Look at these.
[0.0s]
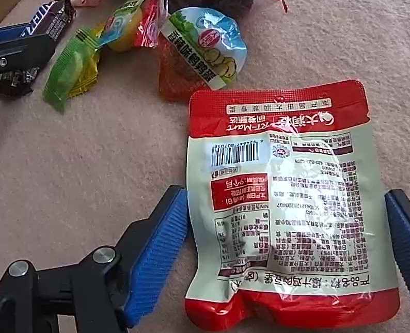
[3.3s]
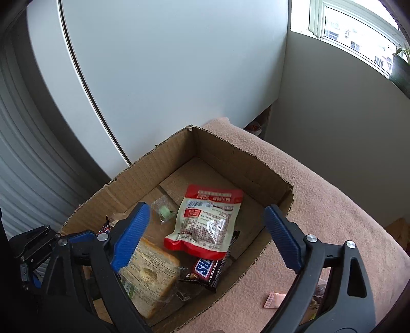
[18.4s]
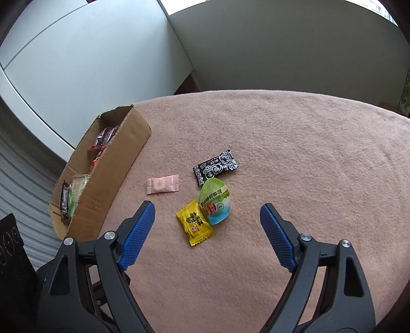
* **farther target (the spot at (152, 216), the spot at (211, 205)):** the spot at (211, 205)
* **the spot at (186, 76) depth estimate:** 65.0 centimetres
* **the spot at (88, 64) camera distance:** 27.2 centimetres
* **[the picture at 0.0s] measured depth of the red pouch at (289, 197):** 10.8 centimetres
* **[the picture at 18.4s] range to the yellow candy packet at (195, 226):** 14.8 centimetres
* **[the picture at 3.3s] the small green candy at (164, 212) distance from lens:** 19.8 centimetres
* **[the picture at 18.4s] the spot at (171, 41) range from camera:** 51.2 centimetres
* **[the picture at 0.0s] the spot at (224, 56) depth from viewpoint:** 13.1 centimetres
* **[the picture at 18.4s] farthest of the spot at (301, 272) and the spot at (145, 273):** the spot at (145, 273)
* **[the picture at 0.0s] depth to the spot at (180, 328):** 11.5 centimetres
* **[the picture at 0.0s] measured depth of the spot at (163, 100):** 14.8 centimetres
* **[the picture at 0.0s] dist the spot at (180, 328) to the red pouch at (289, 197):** 6.8 centimetres
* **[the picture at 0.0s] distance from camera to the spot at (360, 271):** 9.4 centimetres
